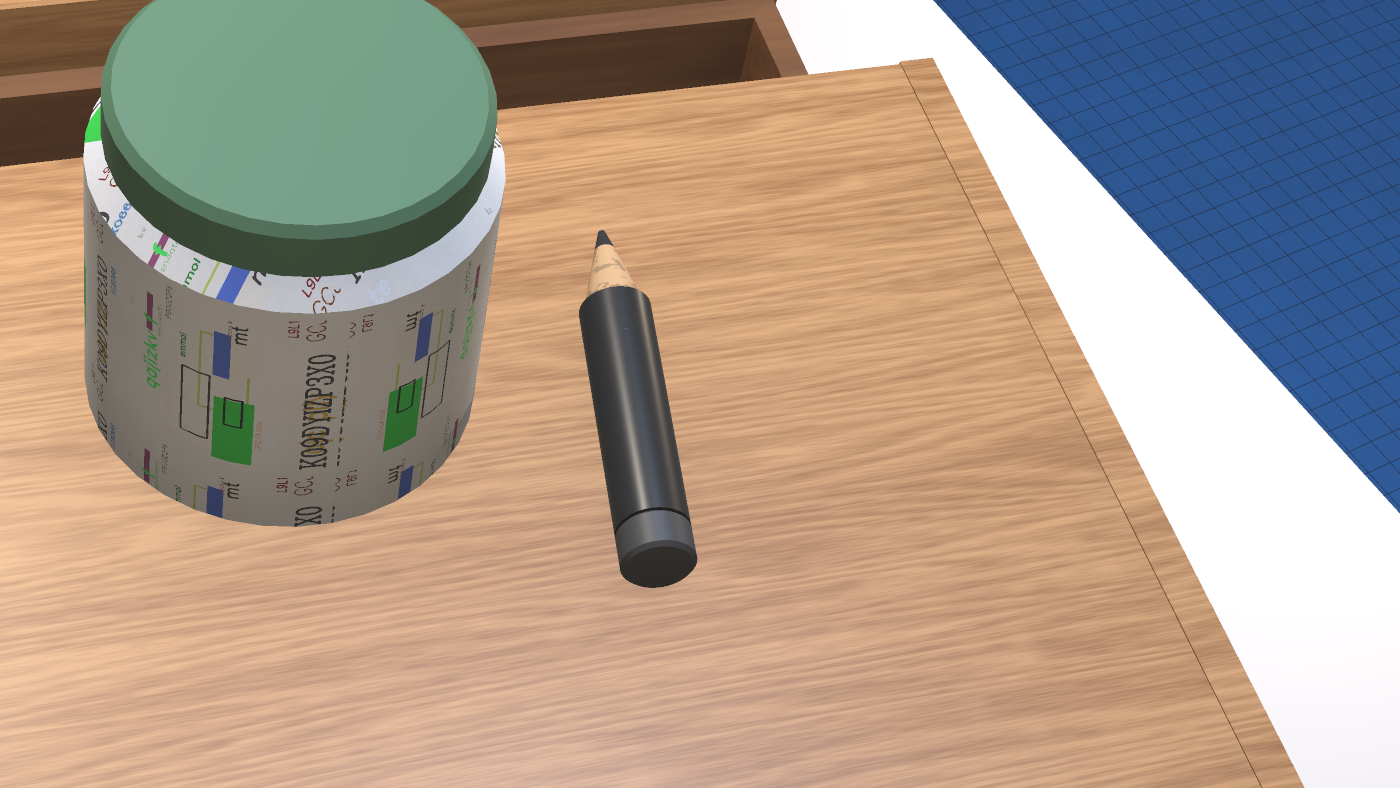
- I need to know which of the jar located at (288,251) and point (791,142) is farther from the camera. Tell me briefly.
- Looks like point (791,142).
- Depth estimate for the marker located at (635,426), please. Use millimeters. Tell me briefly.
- Looks like 664 mm.
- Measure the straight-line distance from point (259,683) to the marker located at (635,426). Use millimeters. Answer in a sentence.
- It's about 103 mm.
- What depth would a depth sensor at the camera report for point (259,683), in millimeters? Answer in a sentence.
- The camera is 625 mm from point (259,683).
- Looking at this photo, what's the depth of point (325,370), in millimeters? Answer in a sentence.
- The camera is 607 mm from point (325,370).
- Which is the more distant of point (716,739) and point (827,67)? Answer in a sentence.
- I think point (827,67).
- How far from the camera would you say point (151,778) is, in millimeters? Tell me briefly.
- Somewhere near 606 mm.
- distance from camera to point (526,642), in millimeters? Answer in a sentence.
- It's roughly 642 mm from the lens.
